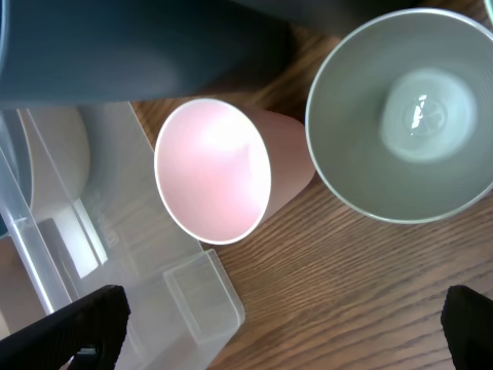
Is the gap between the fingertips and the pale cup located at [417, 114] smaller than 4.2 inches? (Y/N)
N
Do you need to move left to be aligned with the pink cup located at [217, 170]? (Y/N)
Y
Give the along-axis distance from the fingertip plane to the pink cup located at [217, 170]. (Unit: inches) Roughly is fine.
5
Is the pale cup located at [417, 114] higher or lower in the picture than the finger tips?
higher
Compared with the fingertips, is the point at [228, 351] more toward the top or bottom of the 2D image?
bottom
